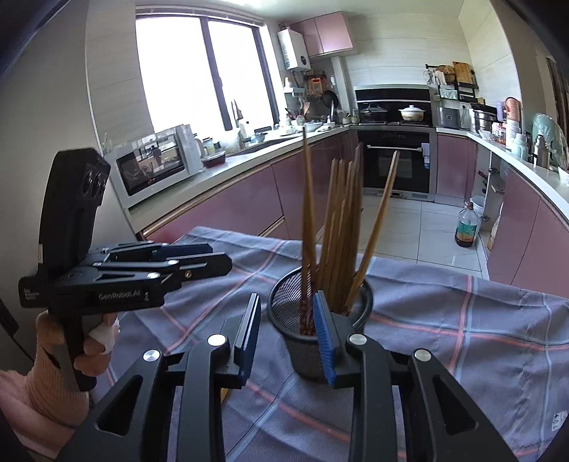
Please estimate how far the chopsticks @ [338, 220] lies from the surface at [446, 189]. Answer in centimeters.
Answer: 221.8 cm
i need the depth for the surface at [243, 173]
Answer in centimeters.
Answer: 92.7 cm
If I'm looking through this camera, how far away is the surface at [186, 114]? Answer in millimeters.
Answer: 1233 mm
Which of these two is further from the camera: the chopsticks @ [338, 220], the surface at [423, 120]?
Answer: the surface at [423, 120]
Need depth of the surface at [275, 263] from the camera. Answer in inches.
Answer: 14.9 in
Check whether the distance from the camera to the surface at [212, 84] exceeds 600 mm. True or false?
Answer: true
